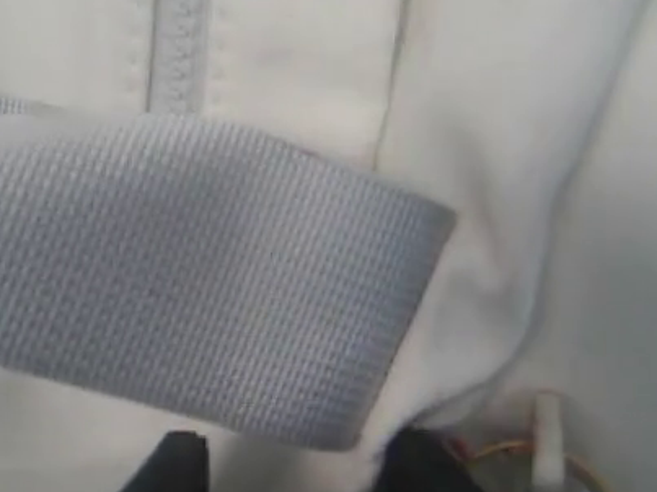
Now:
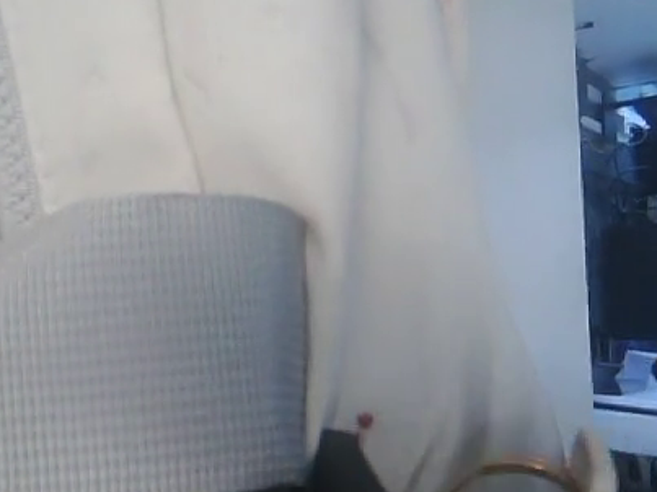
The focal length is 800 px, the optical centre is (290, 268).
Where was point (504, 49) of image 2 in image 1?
out of view
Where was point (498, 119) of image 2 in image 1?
out of view
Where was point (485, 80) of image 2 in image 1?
out of view
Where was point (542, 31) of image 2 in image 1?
out of view
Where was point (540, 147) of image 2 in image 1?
out of view
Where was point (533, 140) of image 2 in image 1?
out of view
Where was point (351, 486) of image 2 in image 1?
on the gripper
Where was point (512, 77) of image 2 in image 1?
out of view
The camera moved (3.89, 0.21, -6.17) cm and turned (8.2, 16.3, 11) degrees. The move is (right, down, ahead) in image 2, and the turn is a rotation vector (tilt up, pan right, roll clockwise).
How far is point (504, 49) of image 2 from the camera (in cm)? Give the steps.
Match in image 1: out of view, so can't triangulate
Estimated depth: about 65.6 cm
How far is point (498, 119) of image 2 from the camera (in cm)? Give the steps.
Match in image 1: out of view, so can't triangulate
Estimated depth: about 63.6 cm
